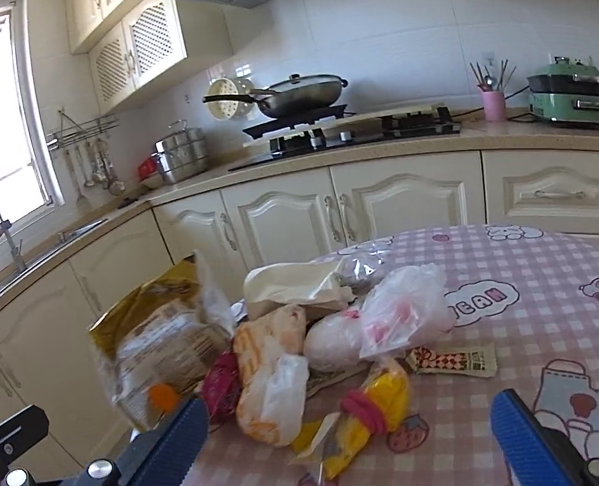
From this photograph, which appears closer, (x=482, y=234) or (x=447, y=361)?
(x=447, y=361)

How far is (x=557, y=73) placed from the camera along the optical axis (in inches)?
25.93

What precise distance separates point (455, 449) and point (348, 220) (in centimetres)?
84.3

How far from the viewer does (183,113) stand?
70.37 inches

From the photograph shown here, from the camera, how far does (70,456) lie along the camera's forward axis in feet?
2.812

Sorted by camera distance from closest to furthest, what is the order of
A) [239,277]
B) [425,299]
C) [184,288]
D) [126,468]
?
[126,468]
[425,299]
[184,288]
[239,277]

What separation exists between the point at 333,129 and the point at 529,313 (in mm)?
973

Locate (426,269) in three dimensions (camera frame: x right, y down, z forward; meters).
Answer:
(0.091, 0.018, 0.236)

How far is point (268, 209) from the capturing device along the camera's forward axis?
1094mm

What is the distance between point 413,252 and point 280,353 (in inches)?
9.99

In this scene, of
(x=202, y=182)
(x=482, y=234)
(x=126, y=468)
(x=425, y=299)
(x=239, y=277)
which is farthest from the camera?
(x=239, y=277)

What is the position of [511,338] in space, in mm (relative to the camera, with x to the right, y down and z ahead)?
(169, 73, 232)

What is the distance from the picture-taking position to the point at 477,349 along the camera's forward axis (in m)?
0.233

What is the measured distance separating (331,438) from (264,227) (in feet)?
3.203

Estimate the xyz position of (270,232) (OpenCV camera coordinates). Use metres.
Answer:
(-0.096, -0.035, 1.132)

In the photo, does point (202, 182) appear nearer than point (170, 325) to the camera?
No

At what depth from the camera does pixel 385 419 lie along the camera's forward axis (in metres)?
0.185

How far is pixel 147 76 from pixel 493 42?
1490 mm

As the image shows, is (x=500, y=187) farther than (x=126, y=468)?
Yes

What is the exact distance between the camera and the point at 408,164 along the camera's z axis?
83.4 centimetres

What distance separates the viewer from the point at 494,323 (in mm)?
255

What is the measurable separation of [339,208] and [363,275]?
0.598 meters

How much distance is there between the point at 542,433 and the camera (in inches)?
2.70
